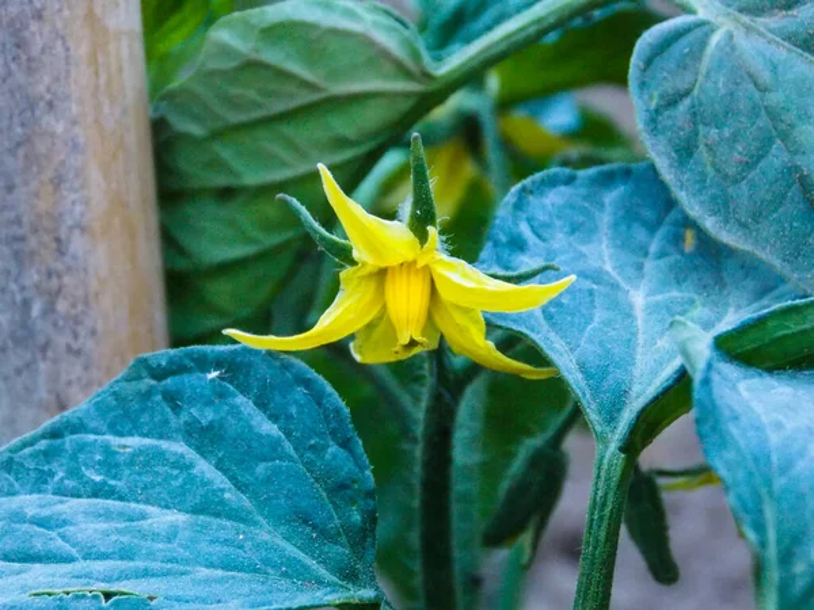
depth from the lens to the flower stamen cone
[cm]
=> 12.2 cm
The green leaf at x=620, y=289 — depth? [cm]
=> 13.5 cm
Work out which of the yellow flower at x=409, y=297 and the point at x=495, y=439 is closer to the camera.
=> the yellow flower at x=409, y=297
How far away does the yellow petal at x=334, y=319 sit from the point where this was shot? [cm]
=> 12.1 cm
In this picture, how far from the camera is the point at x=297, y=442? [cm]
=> 12.8 cm
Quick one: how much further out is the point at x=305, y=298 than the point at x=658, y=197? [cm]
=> 2.4 cm
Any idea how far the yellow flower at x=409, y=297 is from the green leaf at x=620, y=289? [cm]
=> 2.3 cm
